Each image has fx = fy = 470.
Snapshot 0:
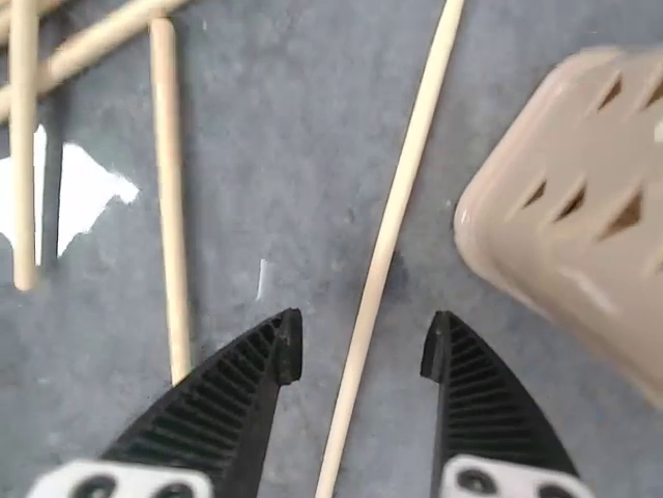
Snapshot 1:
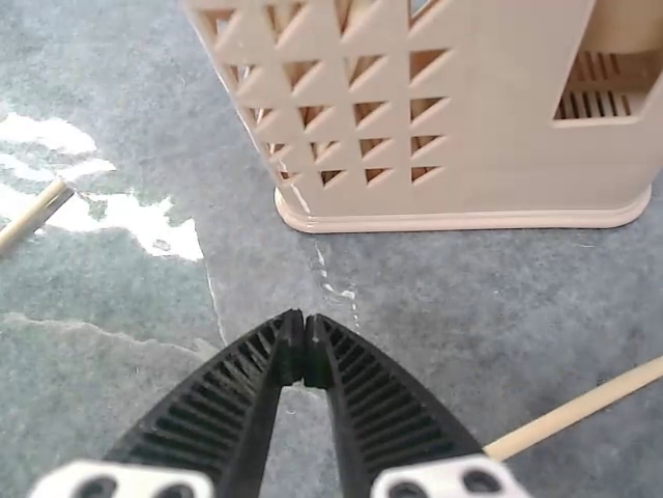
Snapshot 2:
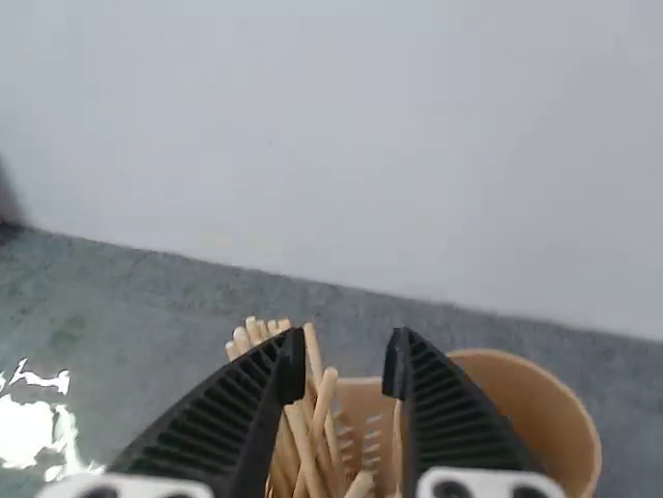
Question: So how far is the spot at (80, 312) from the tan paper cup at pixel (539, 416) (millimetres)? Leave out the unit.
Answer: 422

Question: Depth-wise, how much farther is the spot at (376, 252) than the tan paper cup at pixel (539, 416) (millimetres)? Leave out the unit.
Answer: 290

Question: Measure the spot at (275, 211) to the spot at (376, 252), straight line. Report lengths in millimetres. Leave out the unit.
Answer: 117

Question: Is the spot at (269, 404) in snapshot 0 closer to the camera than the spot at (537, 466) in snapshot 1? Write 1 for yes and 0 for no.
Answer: 1

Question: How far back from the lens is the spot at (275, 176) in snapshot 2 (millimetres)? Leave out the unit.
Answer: 470

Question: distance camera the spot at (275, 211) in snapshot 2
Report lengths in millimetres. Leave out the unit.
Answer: 497

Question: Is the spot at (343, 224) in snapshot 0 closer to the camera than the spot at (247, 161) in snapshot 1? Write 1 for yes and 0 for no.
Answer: 1

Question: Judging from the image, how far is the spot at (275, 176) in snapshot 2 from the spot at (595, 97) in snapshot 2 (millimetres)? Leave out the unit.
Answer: 287

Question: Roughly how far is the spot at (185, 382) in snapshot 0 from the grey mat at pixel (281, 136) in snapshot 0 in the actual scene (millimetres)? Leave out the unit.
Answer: 72

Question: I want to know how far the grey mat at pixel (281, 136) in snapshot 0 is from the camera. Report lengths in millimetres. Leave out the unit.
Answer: 134

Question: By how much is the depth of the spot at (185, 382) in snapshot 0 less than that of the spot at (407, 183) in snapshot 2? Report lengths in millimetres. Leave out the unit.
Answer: 342

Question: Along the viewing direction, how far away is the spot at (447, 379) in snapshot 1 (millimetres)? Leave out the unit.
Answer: 159

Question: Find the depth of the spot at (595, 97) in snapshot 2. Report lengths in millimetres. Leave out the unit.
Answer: 356

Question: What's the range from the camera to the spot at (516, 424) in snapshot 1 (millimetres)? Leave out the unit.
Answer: 150

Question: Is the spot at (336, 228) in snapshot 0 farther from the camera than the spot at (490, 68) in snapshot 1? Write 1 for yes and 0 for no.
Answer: 1

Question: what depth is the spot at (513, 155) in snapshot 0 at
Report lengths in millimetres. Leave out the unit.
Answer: 132

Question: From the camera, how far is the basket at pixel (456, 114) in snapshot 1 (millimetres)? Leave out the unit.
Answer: 128

